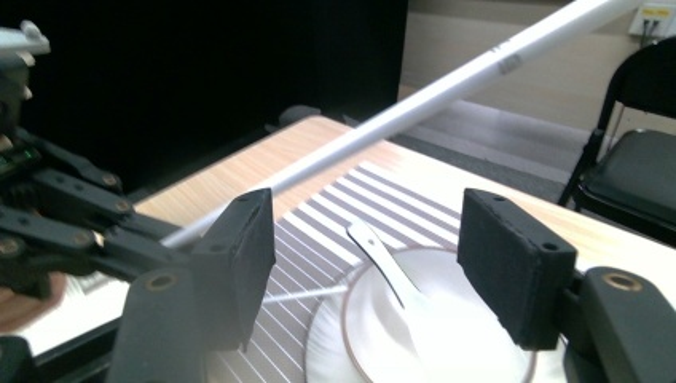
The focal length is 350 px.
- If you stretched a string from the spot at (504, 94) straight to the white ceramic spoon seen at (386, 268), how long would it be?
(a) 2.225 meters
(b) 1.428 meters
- b
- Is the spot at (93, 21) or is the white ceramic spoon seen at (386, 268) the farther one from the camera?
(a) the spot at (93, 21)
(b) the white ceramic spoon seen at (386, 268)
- a
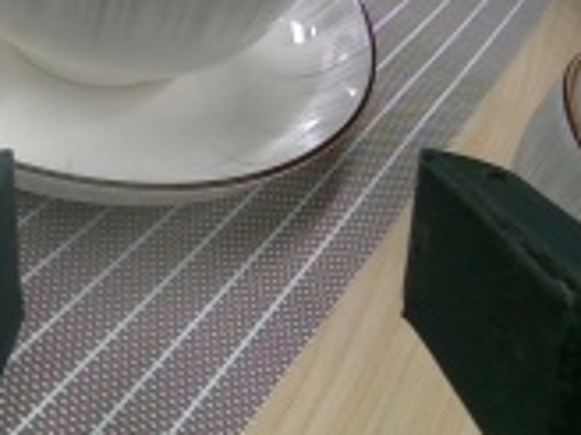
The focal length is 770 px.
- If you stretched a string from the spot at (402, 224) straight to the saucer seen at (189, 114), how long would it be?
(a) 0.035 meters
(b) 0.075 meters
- b
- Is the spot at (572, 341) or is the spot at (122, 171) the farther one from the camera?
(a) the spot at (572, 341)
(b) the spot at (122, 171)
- b
